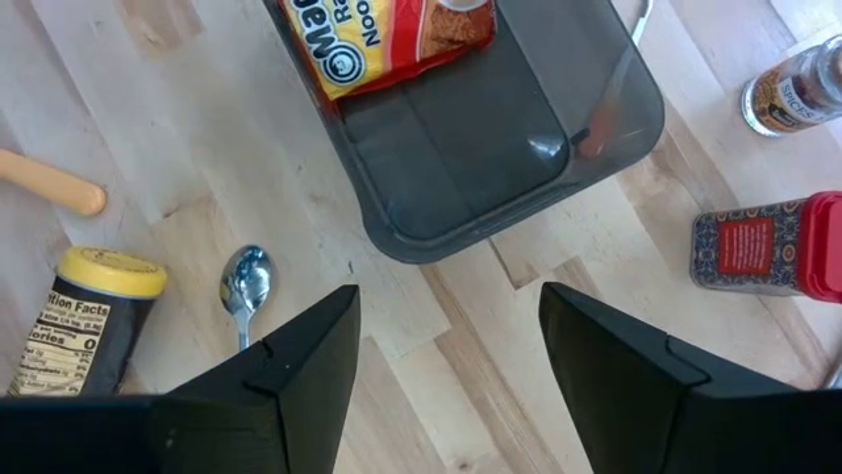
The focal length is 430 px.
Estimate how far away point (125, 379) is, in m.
0.253
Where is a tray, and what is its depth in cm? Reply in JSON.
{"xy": [526, 145], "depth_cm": 26.1}
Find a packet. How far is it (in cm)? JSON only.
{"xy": [395, 33], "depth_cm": 22.2}
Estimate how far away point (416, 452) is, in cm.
25.1
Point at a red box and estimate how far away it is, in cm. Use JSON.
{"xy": [770, 248], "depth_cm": 20.1}
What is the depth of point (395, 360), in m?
0.255
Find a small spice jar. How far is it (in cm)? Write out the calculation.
Location: (790, 86)
Edges: (785, 60), (814, 125)
Apparent span = √((814 - 785)² + (125 - 60)²) = 71 px
True span ≈ 3.9 cm
Distance from the camera = focal length × true span / apparent span = 430 × 3.9 / 71 = 23.6 cm
